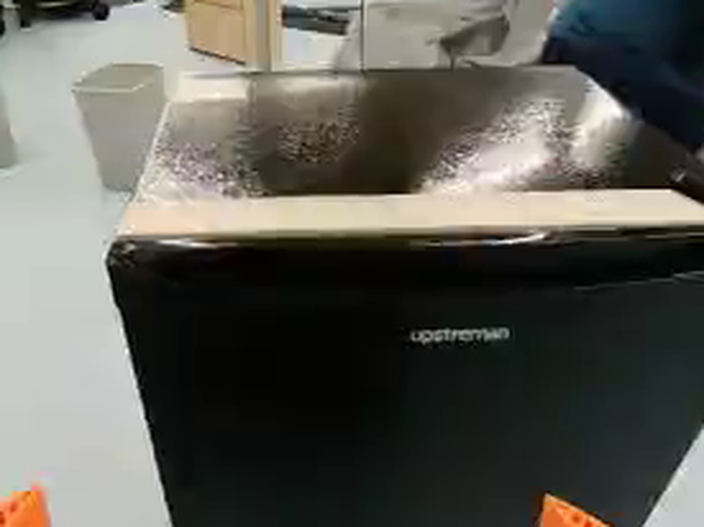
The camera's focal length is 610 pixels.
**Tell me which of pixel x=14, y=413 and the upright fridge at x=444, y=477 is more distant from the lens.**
Pixel x=14, y=413

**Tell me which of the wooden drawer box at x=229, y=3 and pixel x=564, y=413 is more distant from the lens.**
The wooden drawer box at x=229, y=3

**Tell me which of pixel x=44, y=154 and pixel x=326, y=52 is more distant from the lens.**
Pixel x=326, y=52

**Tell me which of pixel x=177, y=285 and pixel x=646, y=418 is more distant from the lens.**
Pixel x=646, y=418

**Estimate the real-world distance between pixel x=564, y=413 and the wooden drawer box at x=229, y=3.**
Around 3481mm

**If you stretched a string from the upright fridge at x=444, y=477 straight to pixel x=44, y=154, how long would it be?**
Around 2558mm

